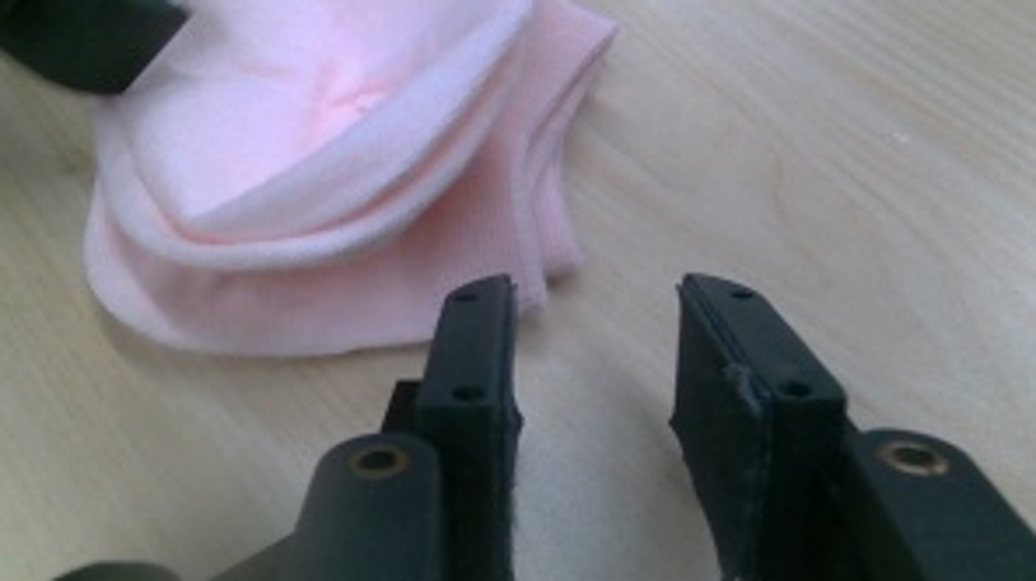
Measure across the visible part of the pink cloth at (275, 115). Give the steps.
Actual span ≈ 8.3 cm
Endpoints: (96, 115), (572, 115)
Span in the image = 572 - 96 = 476 px
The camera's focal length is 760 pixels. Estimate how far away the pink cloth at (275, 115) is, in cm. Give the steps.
Depth = focal length * actual span / span in the image = 760 * 8.3 / 476 = 13.3 cm
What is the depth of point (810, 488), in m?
0.073
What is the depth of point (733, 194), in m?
0.146
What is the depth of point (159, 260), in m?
0.117
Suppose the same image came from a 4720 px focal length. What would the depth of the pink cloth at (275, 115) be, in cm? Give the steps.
Depth = focal length * actual span / span in the image = 4720 * 8.3 / 476 = 82.3 cm
